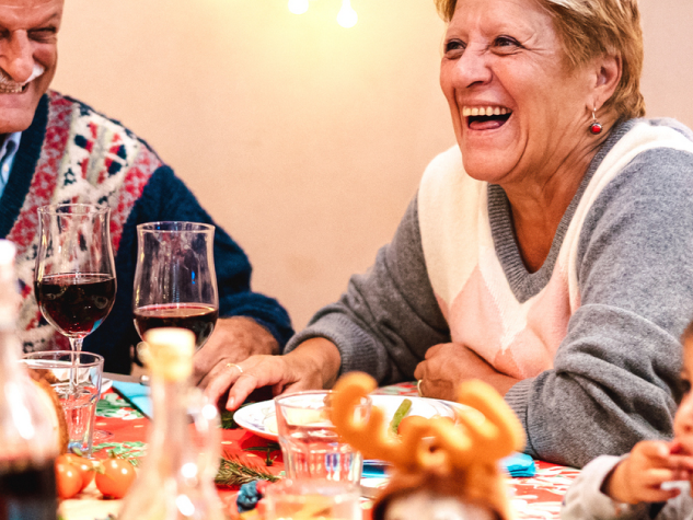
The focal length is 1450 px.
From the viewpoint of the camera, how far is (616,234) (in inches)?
74.8

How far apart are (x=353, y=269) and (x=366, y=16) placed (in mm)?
642

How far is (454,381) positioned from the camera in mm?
1966

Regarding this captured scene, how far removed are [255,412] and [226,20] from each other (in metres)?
2.07

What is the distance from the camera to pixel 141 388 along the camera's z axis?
195 centimetres

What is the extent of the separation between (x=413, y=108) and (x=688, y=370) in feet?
7.87

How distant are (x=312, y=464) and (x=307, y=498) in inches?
10.5

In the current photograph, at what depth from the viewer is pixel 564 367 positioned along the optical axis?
1684mm

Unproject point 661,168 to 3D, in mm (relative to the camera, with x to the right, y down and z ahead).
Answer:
(409, -120, 1939)

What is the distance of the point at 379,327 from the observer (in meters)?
2.33

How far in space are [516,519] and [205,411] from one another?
1.32 ft

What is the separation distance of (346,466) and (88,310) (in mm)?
443

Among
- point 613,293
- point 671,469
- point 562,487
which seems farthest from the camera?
point 613,293

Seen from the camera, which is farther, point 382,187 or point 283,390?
point 382,187

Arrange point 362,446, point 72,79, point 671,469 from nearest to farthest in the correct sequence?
1. point 362,446
2. point 671,469
3. point 72,79

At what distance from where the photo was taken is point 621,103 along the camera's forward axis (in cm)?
212

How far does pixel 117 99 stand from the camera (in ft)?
12.1

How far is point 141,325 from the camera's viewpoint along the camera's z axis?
160cm

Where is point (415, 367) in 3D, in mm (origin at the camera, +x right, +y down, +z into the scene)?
(107, 170, 2310)

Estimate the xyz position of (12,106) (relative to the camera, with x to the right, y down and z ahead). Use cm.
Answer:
(-58, -26, 247)

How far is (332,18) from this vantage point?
359 centimetres

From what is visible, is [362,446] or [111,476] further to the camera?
[111,476]
